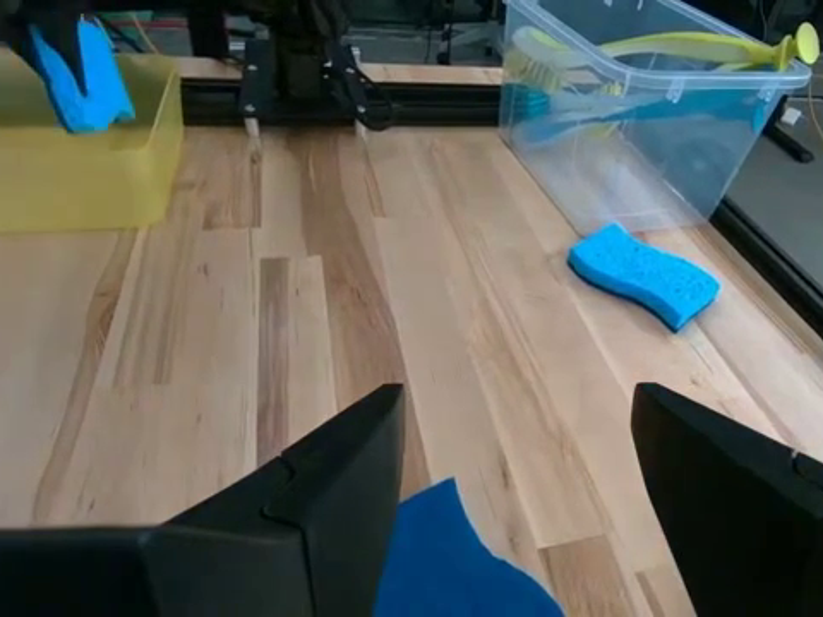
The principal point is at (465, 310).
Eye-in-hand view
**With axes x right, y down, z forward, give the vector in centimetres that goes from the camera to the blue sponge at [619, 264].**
(11.3, -3.5, 43.3)

